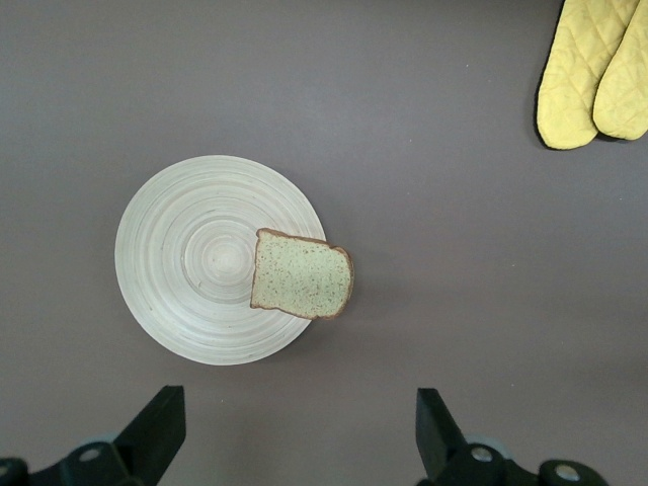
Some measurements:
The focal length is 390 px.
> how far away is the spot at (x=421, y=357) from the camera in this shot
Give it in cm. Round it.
61 cm.
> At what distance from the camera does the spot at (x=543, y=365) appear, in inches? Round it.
24 in.
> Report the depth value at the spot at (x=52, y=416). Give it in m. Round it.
0.62 m.
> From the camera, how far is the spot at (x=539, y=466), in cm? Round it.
63 cm.
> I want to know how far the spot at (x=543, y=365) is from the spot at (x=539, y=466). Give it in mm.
174 mm.
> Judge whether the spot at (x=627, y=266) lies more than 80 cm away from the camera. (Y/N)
N.
